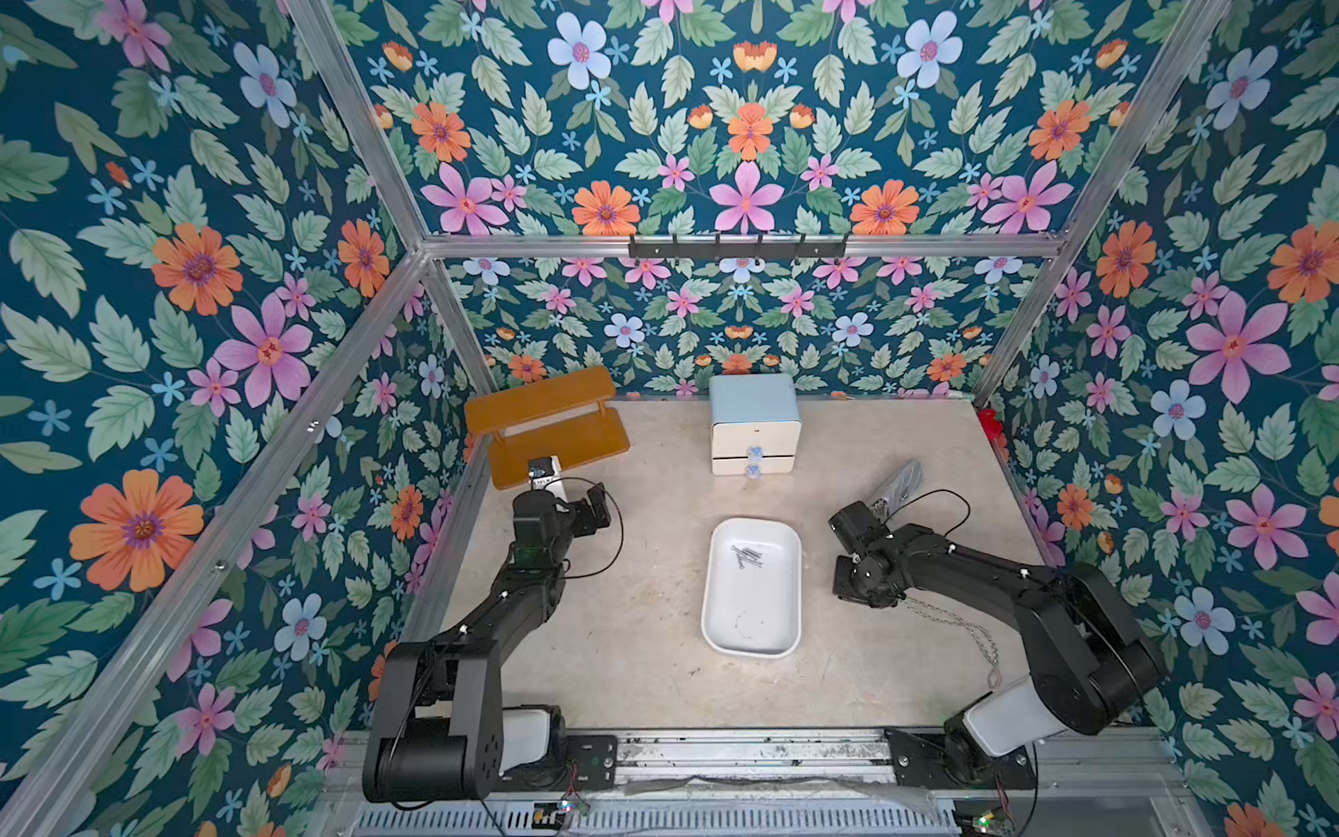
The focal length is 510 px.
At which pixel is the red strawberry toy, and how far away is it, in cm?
(992, 427), 118.2 cm
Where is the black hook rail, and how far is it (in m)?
(675, 249), 0.933 m
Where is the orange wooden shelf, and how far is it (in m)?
(602, 434), 1.161 m
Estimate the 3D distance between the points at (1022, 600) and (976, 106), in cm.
74.2
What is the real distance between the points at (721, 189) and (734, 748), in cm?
90.6
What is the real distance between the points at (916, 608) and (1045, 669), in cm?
43.9
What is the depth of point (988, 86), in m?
0.765
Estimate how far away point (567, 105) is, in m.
0.782
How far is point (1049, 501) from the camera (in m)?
1.033
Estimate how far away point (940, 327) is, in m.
1.114
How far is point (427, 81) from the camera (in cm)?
76.1
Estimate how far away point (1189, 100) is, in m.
0.730
